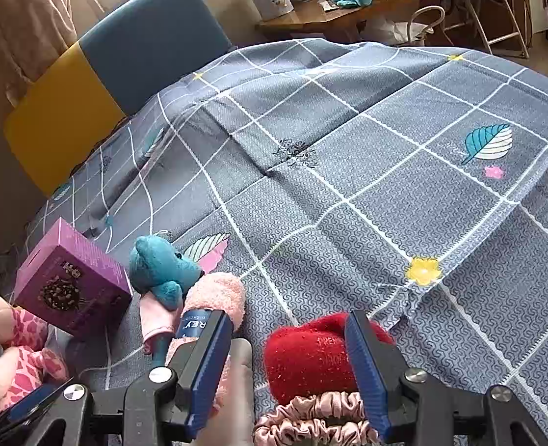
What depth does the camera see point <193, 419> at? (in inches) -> 2.5
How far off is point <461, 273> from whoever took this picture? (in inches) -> 7.1
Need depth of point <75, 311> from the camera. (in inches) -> 11.2
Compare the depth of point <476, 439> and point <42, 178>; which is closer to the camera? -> point <476, 439>
